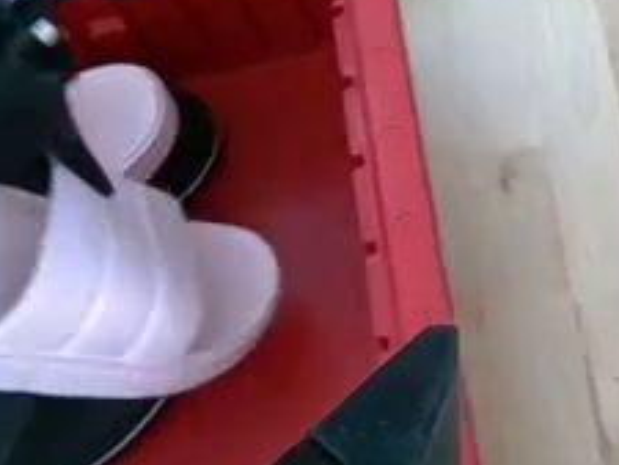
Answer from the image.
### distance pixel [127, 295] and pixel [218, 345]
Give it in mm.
56 millimetres

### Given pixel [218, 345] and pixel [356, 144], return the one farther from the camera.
pixel [218, 345]

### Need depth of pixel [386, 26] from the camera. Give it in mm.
308 millimetres

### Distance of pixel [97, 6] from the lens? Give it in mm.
507 millimetres

